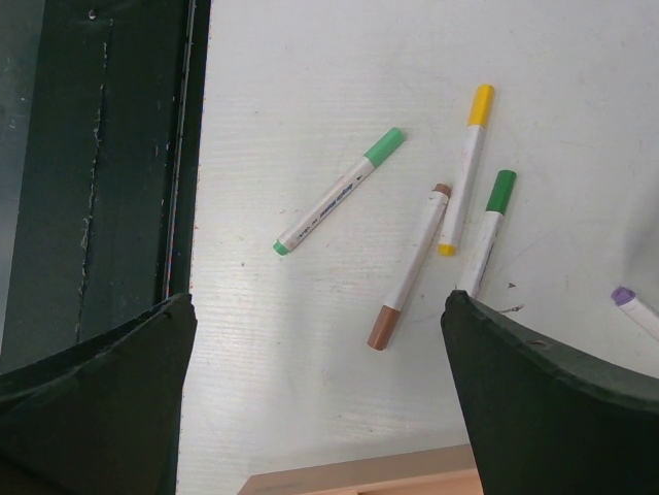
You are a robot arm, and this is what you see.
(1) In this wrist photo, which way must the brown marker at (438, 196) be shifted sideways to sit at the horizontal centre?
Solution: left
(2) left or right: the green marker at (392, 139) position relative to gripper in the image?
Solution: right
